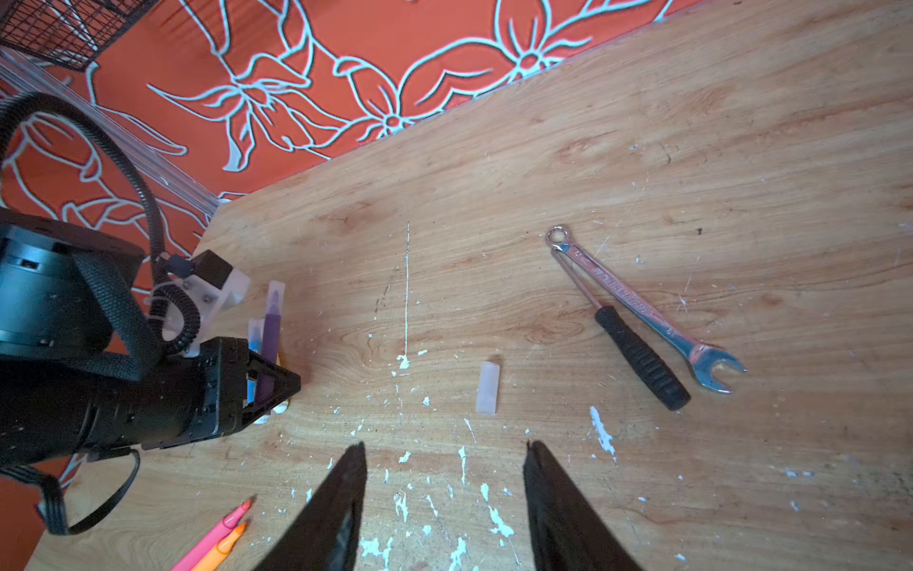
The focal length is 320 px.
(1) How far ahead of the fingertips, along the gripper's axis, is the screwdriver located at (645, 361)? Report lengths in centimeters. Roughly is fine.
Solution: 10 centimeters.
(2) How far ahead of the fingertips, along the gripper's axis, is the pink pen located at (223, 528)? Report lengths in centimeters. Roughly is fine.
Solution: 11 centimeters.
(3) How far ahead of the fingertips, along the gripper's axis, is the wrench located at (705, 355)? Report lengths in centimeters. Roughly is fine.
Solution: 10 centimeters.
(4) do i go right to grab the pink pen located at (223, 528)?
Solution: No.
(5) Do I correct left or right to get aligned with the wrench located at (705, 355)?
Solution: Right.
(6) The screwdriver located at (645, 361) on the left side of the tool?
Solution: No.
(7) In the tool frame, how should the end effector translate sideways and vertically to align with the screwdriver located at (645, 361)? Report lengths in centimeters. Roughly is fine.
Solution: Right: 13 centimeters, down: 5 centimeters.
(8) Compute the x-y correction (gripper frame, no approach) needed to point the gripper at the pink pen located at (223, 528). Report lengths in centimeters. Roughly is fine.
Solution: Left: 21 centimeters, down: 25 centimeters.
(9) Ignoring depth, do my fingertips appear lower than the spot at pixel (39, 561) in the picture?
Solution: No.
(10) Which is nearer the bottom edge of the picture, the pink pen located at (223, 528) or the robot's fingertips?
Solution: The pink pen located at (223, 528).
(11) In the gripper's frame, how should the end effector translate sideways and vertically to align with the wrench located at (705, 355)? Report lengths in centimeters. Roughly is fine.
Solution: Right: 17 centimeters, down: 5 centimeters.
